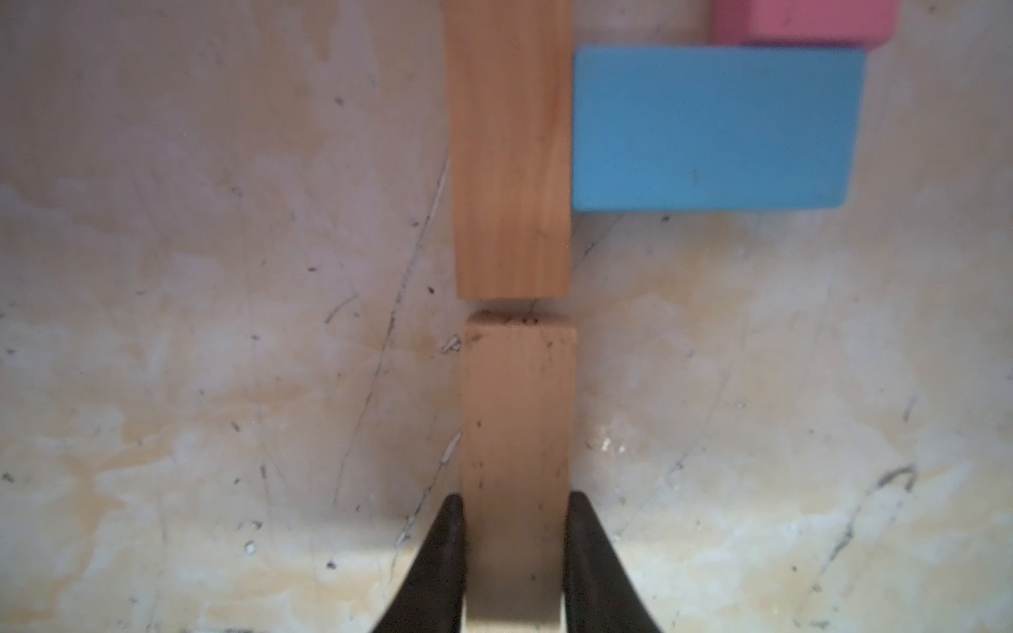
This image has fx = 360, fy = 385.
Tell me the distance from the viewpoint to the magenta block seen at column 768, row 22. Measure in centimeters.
Depth: 6.6 cm.
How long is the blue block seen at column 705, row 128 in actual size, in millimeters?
close to 57 mm
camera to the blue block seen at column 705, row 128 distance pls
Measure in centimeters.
7.0 cm from the camera.
